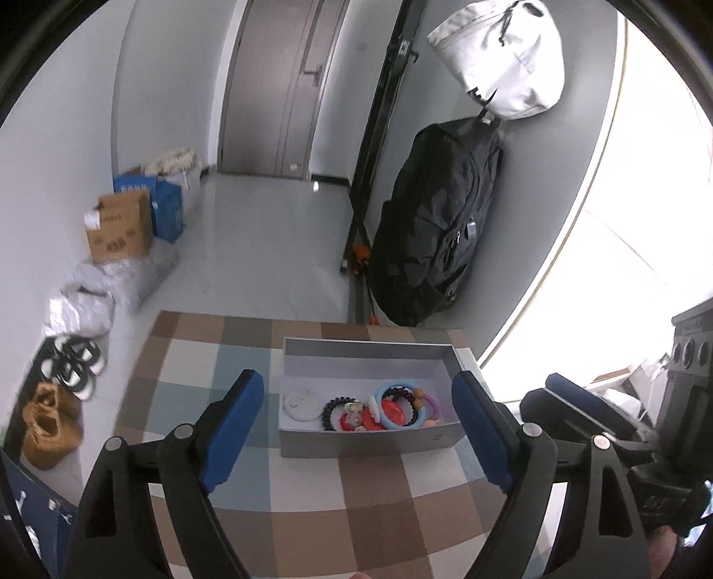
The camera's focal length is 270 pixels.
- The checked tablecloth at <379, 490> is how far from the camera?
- 8.1in
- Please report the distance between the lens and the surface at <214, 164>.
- 78.5in
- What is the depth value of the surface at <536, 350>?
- 20.6in
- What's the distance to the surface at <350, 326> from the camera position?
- 14.6in
